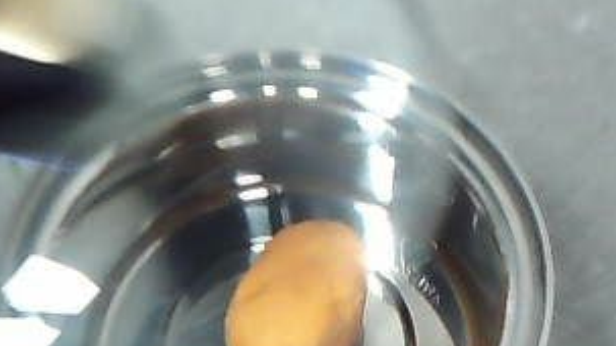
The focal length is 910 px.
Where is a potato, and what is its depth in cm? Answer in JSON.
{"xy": [293, 312], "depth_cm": 41.9}
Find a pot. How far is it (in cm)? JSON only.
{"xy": [312, 123], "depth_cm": 44.8}
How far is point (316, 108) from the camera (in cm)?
44.2
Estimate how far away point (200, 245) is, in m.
0.495
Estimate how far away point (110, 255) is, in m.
0.458
